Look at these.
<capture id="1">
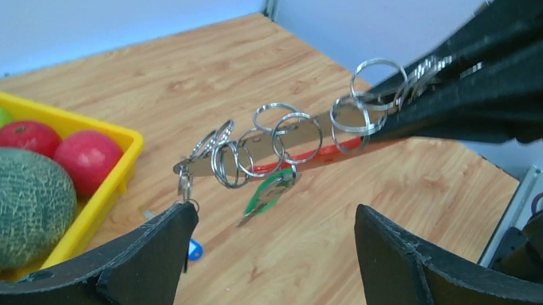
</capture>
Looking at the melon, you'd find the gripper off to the right in this shot.
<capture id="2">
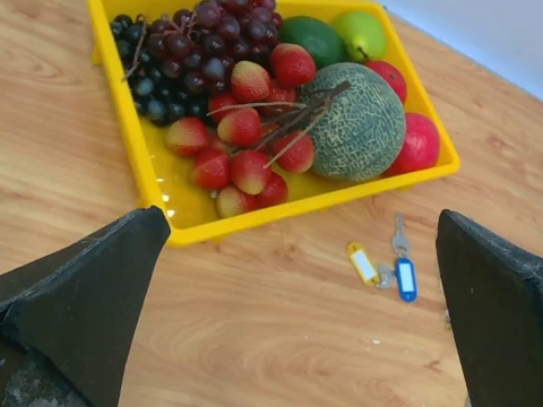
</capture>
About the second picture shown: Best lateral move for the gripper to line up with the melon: right.
